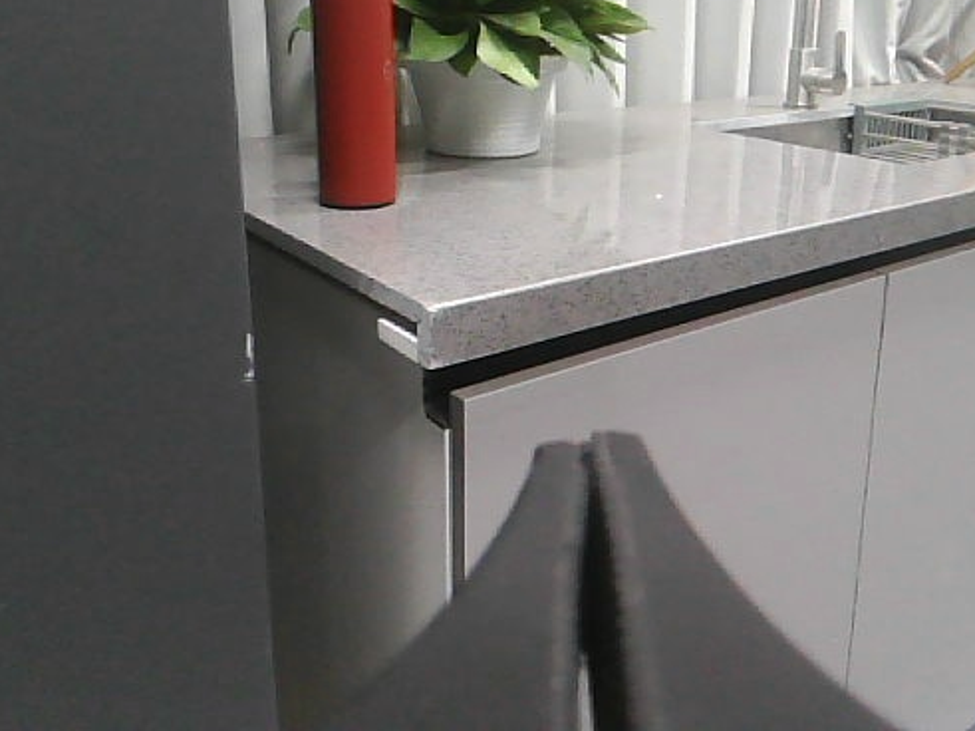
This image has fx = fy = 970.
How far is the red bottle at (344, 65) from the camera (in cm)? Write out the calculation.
Physical span ≈ 7.1 cm
Edge pixels: (315, 67), (396, 63)
Apparent span = √((396 - 315)² + (67 - 63)²) = 81 px
Distance from the camera = focal length × physical span / apparent span = 970 × 7.1 / 81 = 85.0 cm
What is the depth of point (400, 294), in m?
0.675
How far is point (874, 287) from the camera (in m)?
0.962
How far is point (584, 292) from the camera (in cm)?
72.3
